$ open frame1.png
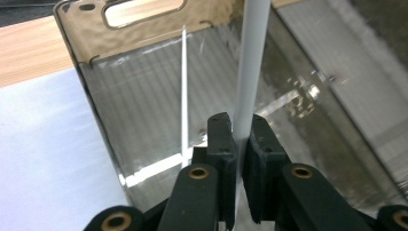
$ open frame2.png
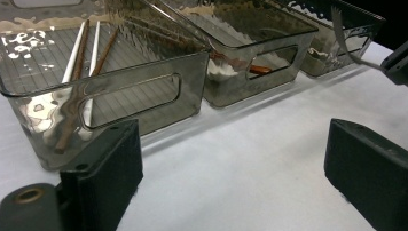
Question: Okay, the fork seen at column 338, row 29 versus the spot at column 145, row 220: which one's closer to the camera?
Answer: The spot at column 145, row 220

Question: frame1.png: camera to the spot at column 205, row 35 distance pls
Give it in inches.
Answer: 11.6 inches

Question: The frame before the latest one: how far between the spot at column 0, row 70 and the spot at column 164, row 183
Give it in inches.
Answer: 8.8 inches

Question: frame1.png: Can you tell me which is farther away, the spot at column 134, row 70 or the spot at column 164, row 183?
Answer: The spot at column 134, row 70

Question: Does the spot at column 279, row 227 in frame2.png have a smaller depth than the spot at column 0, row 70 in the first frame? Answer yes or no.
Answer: Yes

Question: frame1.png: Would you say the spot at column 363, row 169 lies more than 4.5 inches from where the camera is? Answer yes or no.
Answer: Yes

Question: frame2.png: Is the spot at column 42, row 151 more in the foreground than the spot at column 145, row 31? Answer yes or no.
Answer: Yes

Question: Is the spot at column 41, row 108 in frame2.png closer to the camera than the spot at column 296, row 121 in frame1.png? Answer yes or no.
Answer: Yes

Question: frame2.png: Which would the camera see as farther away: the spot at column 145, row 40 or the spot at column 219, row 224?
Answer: The spot at column 145, row 40

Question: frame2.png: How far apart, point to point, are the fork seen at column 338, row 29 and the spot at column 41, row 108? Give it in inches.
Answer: 13.1 inches

